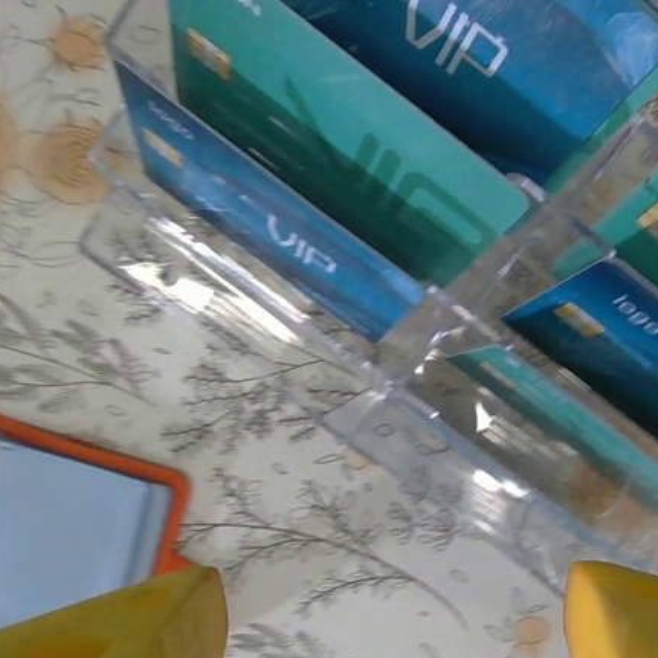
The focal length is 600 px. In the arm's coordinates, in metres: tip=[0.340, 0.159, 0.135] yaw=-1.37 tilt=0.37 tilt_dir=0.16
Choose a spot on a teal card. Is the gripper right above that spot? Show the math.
Teal card: pixel (260, 75)
Going straight down, the gripper lands at: (387, 441)
Offset right in the picture ≈ -0.027 m
Offset up in the picture ≈ 0.095 m
Picture right, in the arm's axes = (cos(yaw), sin(yaw)) = (cos(-1.37), sin(-1.37)) = (0.199, -0.980)
Picture up, in the arm's axes = (-sin(yaw), cos(yaw)) = (0.980, 0.199)
Move = offset right × picture right + offset up × picture up = -0.027 × (0.199, -0.980) + 0.095 × (0.980, 0.199) = (0.088, 0.045) m
Target = tip + move = (0.340, 0.159) + (0.088, 0.045) = (0.428, 0.204) m
Length of the move = √(0.088² + 0.045²) = 0.099 m
Lined up (within 0.02 m)? 0.099 ≥ 0.02, so no
